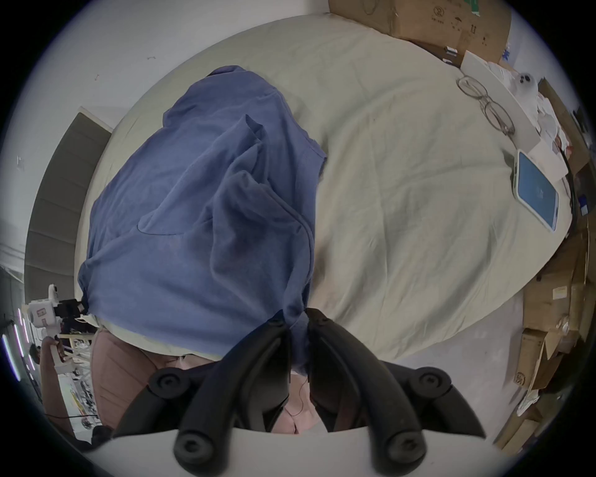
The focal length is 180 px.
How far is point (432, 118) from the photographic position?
144 millimetres

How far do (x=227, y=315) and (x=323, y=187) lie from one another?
151 millimetres

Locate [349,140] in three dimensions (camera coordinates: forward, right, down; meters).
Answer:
(0.158, 0.053, -0.100)

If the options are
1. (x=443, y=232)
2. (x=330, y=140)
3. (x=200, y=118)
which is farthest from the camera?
(x=200, y=118)

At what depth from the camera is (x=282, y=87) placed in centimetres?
19.3

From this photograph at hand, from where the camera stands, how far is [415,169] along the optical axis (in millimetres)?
141

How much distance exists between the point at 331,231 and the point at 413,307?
99mm

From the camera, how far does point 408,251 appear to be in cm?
13.0

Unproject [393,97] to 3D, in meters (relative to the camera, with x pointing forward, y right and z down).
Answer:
(0.157, 0.124, -0.183)

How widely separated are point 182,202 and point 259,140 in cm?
11.1

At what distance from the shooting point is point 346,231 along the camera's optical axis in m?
0.144

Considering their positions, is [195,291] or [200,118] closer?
[195,291]

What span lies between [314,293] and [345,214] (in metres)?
0.071

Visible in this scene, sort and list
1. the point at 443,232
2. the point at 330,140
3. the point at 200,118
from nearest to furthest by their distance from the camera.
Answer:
the point at 443,232 < the point at 330,140 < the point at 200,118

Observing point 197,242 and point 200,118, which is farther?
point 200,118

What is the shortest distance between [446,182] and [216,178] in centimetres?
24.4

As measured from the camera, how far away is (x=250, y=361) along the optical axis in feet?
0.185

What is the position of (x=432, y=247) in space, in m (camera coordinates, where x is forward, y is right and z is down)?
(0.126, 0.118, 0.008)

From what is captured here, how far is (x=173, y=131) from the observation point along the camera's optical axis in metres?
0.198

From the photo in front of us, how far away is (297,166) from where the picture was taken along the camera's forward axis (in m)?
0.153

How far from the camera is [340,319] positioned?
13.2 centimetres

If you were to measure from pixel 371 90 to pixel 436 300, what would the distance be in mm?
257

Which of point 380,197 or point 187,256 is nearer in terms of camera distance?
point 380,197
